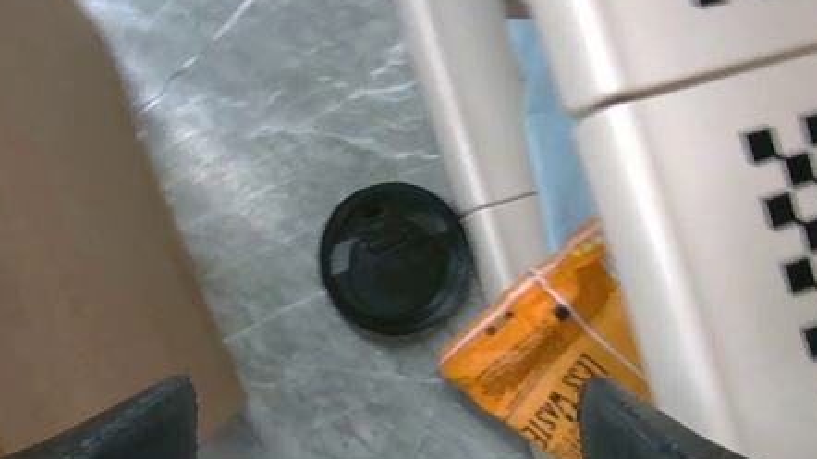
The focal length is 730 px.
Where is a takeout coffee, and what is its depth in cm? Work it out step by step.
Position in the image: (396, 258)
Edge pixels: (370, 186), (418, 331)
Size in the image = sqrt((418 - 370)^2 + (331 - 186)^2) = 153 px
Actual size: about 9.4 cm
Distance = focal length * actual size / size in the image = 730 * 9.4 / 153 = 44.8 cm
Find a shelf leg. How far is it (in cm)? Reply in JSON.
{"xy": [446, 63], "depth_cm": 45.6}
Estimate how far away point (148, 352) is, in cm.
26.6
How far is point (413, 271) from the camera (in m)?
0.45
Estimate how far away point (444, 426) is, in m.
0.47
